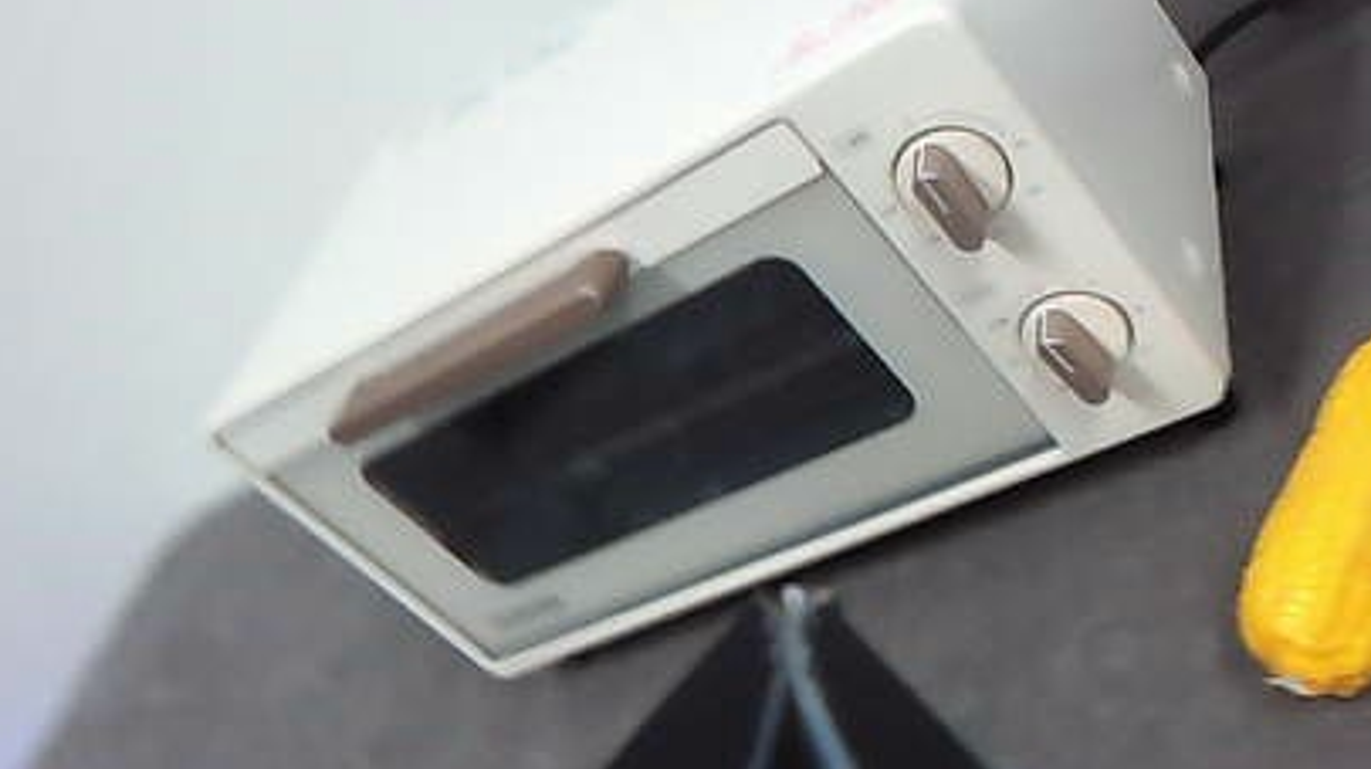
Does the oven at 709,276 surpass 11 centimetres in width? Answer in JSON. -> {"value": true}
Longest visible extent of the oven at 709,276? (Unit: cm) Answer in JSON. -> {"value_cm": 40.9}
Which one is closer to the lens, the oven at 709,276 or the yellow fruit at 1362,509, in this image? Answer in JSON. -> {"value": "yellow fruit"}
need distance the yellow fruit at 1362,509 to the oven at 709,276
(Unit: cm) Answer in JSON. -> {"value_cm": 21.8}
